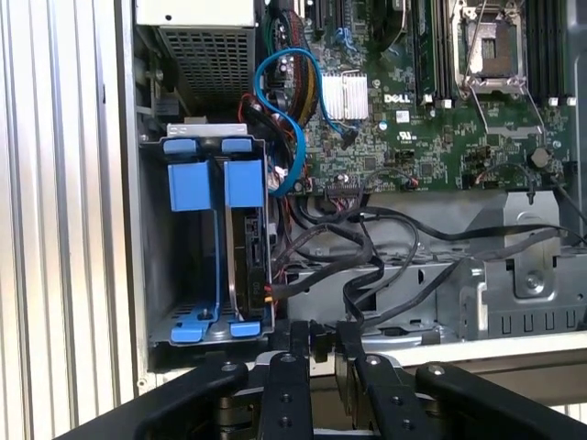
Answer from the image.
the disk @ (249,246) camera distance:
211 millimetres
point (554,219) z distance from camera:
284 millimetres
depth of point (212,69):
248 millimetres
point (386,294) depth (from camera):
274 millimetres
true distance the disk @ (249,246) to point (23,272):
261 millimetres
